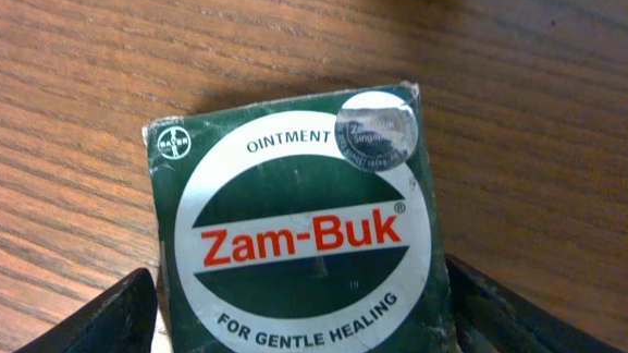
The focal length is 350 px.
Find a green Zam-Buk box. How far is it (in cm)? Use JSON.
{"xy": [306, 277], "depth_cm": 7.2}
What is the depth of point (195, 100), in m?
0.10
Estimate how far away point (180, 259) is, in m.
0.07
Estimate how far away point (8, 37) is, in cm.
10.9
